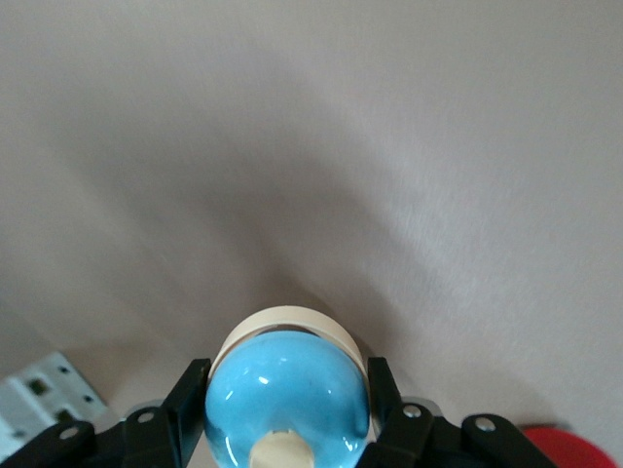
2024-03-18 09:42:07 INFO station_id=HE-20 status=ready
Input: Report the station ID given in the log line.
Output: The station ID is HE-20.
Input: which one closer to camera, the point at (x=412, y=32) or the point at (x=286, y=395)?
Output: the point at (x=286, y=395)
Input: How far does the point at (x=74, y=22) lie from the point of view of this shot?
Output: 0.159 m
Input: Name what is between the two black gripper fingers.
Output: A shiny blue rounded object
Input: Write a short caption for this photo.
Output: A robot gripper's black fingers flank a glossy blue rounded object with cream parts against a plain pale surface.
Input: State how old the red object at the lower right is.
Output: I can't tell its age from the photo.
